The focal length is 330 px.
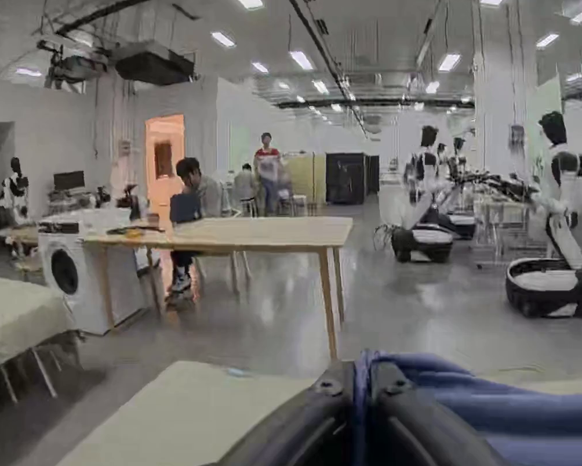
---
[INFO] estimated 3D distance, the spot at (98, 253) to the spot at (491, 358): 2.66 m
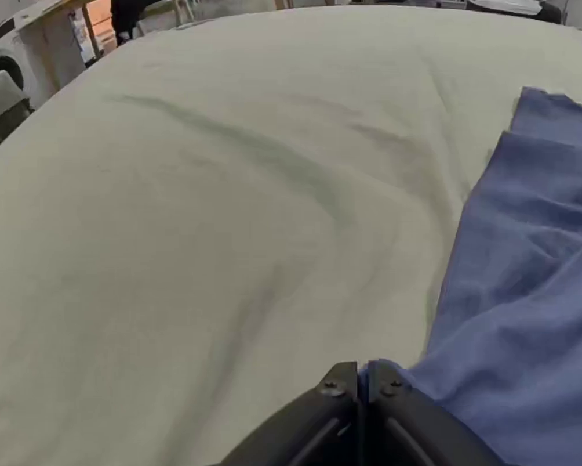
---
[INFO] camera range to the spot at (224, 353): 0.17 m
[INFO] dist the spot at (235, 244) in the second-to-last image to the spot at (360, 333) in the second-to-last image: 1.08 m
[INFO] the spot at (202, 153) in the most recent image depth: 0.31 m
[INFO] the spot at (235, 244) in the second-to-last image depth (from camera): 1.72 m
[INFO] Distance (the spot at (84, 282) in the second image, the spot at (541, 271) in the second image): 0.32 m
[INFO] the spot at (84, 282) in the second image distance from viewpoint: 0.23 m
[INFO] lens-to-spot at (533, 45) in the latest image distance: 0.47 m
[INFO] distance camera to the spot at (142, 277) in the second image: 0.22 m
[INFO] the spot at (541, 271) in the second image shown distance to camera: 0.16 m
